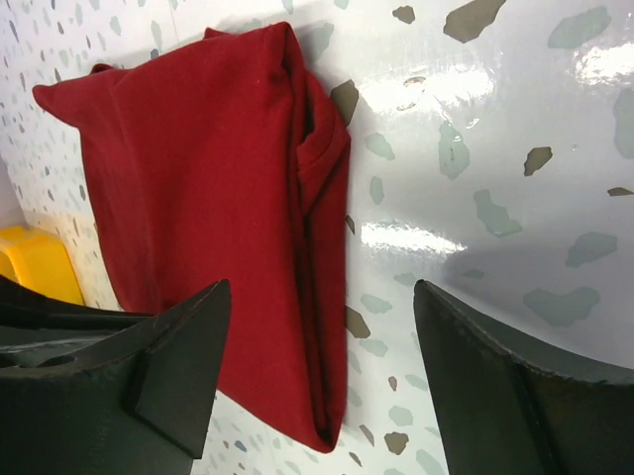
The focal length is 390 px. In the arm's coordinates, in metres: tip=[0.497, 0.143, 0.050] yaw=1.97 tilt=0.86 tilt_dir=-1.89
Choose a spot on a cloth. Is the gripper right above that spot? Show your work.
Cloth: at (216, 142)
Where the gripper would land: (375, 262)
Error right in the picture ≈ -0.076 m
Error up in the picture ≈ 0.049 m
Picture right, in the arm's axes = (cos(yaw), sin(yaw)) = (cos(1.97), sin(1.97)) = (-0.389, 0.921)
Picture up, in the arm's axes = (-sin(yaw), cos(yaw)) = (-0.921, -0.389)
Move = error right * picture right + error up * picture up = -0.076 * (-0.389, 0.921) + 0.049 * (-0.921, -0.389) = (-0.016, -0.089) m
Target = tip + move = (0.497, 0.143) + (-0.016, -0.089) = (0.481, 0.054) m
Length of the move = sqrt((-0.016)^2 + (-0.089)^2) = 0.090 m
Lined up (within 0.02 m)? 0.090 >= 0.02, so no
